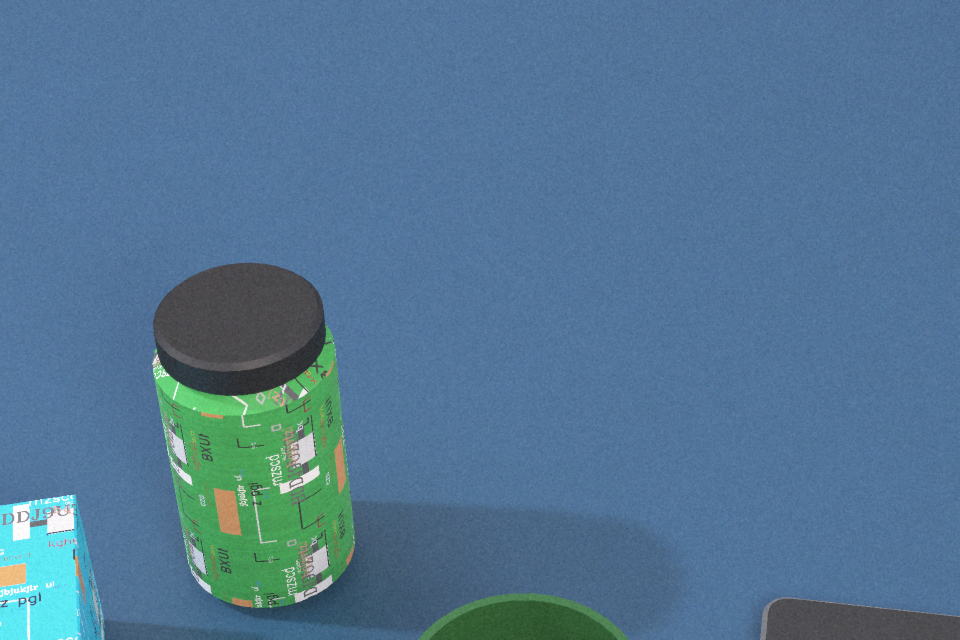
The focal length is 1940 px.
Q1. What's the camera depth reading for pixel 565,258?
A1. 35.7 in

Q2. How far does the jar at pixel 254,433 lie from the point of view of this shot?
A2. 26.7 in

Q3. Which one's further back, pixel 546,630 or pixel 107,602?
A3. Pixel 107,602

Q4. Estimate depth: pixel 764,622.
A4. 28.3 in

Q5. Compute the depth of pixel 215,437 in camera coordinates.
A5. 26.8 in

